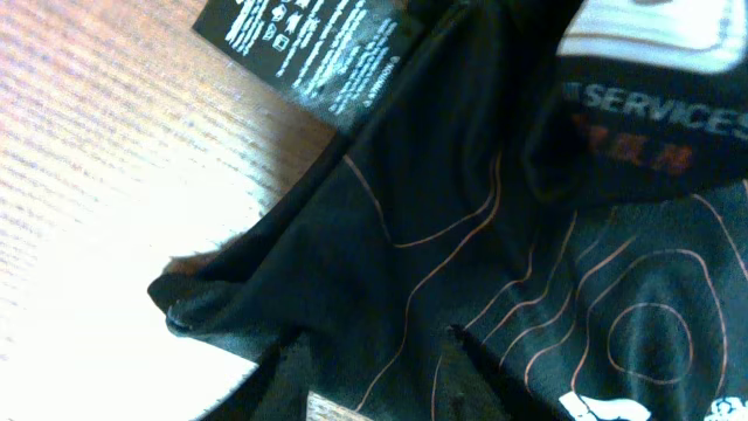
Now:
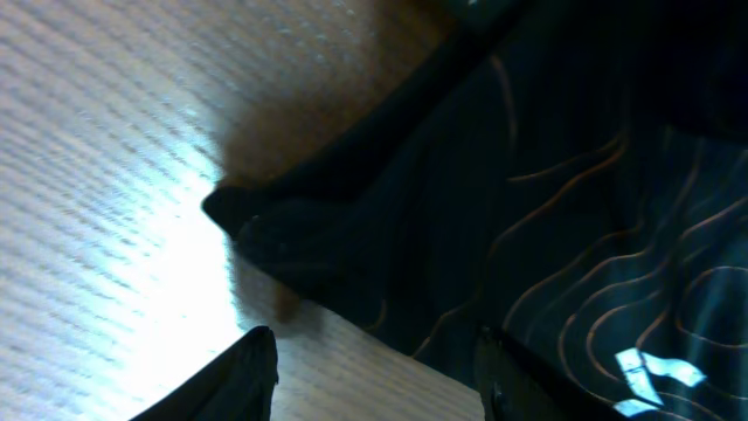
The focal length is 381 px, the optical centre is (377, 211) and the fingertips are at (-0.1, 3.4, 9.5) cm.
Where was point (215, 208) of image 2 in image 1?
[155, 294]
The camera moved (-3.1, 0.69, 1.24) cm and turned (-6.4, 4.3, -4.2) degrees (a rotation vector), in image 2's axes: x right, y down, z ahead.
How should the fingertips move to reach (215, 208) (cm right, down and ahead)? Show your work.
In image 1: (155, 294)
Lens distortion: small
Without the rotation = (155, 294) rotated by (6.4, -4.3, 4.2) degrees = (115, 235)
Parallax in x = 115 − 215 = -100 px
Pixels from centre = 115 − 377 = -262 px
Depth = (focal length × move right − pixels from centre × move ahead) ÷ parallax = (381 × (-3.1) − (-262) × 1.24) ÷ (-100) = (-1181.1 − (-324.88)) ÷ (-100) = -856.22 ÷ (-100) = 8.6 cm
Right of the camera = (x − centre x) × depth ÷ focal length = (215 − 377) × 8.6 ÷ 381 = -3.7 cm
Down from the camera = (y − centre y) × depth ÷ focal length = (208 − 211) × 8.6 ÷ 381 = -0.1 cm
From the fingertips = (right, down, depth) − fingertips = (-3.7, -0.1, 8.6) − (-0.1, 3.4, 9.5) = (-3.6, -3.5, -0.9) cm
Would closing now pinch that exact spot? no
